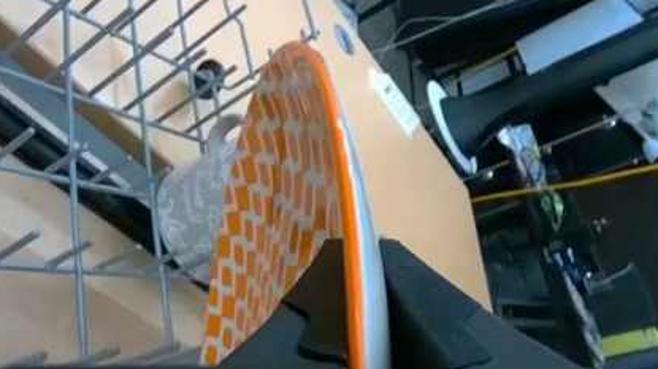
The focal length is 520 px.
[request] Tell me how much more distant pixel <181, 124> is than pixel <168, 271>. A rough figure will do. Say it as you would aloud.
[reply] eight centimetres
[request] Tell me how much more distant pixel <86, 201> is than pixel <466, 312>. A rough figure will do. Say it as you would aloud.
[reply] thirty centimetres
[request] Tell me how much more distant pixel <5, 295> is than pixel <244, 189>. A rough figure will do. Say it as you would aloud.
[reply] twelve centimetres
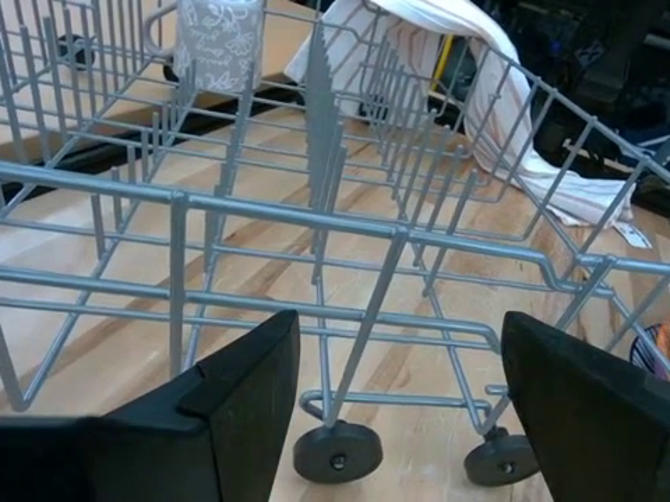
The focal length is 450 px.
[request] Tell me how much more distant pixel <38, 130> is than pixel <258, 462>. A rough figure will do. Say it as you would aloud.
[reply] thirty-one centimetres
[request] Tell me how much more distant pixel <289, 254> is than pixel <31, 374>. A rough figure will do. Say it as you would aloud.
[reply] thirteen centimetres
